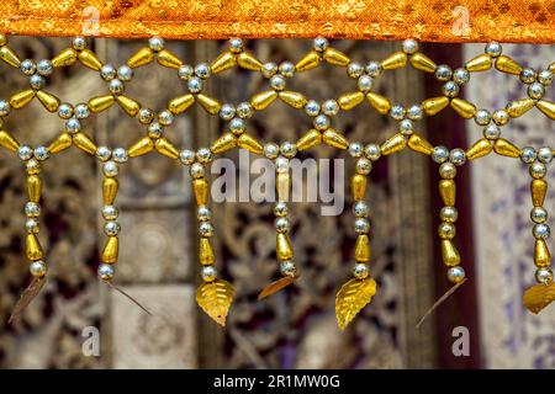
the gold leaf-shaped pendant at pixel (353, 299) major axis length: 3.0 cm
